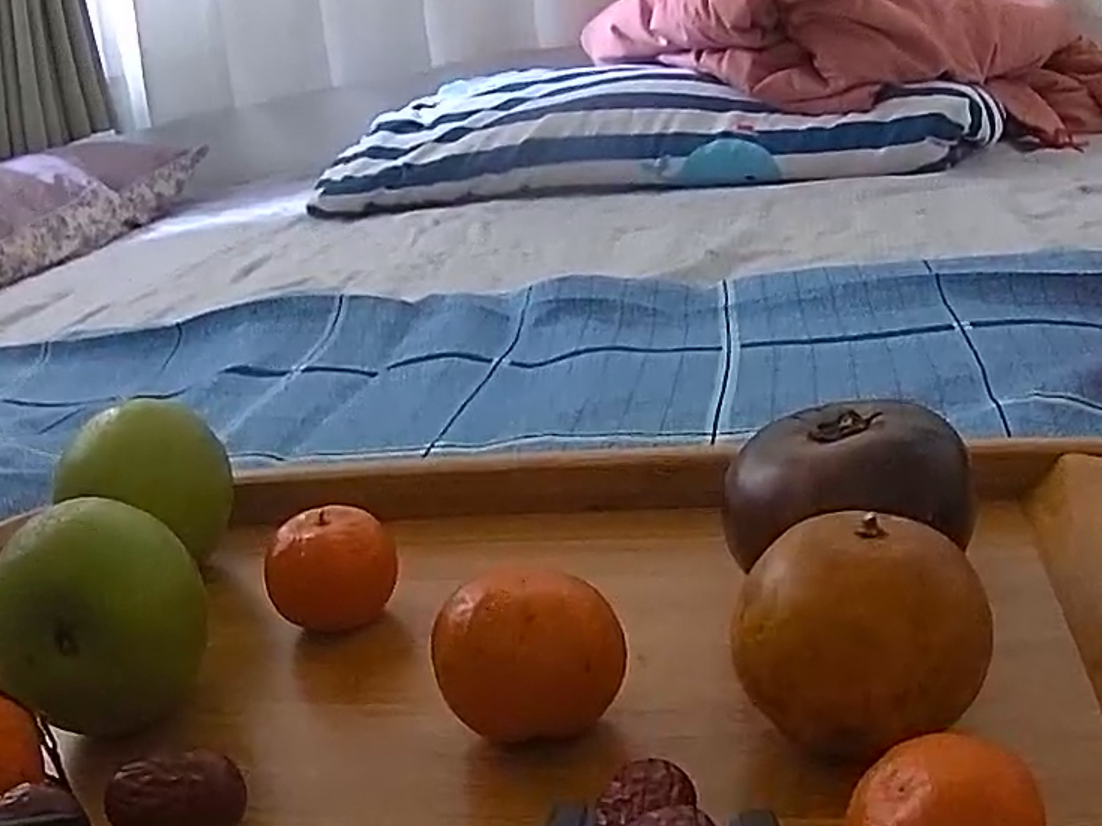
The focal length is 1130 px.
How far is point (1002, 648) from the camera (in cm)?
26.8
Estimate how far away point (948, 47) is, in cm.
108.5
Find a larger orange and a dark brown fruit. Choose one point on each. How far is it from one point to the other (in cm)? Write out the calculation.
Larger orange: pixel (949, 811), depth ≈ 17.5 cm
Dark brown fruit: pixel (891, 460), depth ≈ 26.9 cm
Difference in the image plane ≈ 6.6 cm
Depth difference = 26.9 - 17.5 = 9.4 cm
Straight-line distance = √(difference in the image plane² + depth difference²) = √(6.6² + 9.4²) = 11.5 cm
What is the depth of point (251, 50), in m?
1.564
